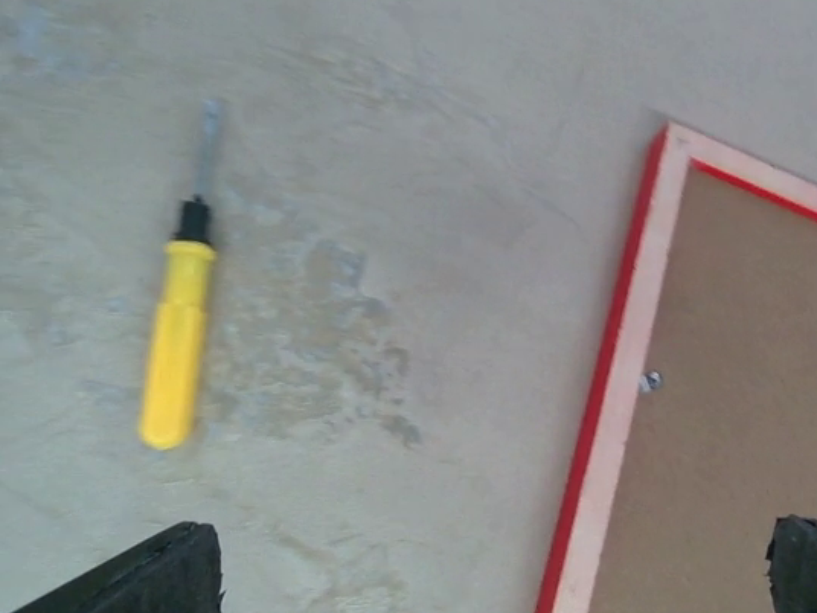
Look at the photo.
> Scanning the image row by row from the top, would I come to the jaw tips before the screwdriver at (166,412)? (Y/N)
N
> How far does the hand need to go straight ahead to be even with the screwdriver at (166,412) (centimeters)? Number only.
12
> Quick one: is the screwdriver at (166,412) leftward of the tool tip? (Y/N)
Y
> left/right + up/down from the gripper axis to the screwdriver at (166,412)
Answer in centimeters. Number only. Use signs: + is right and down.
-13, 5
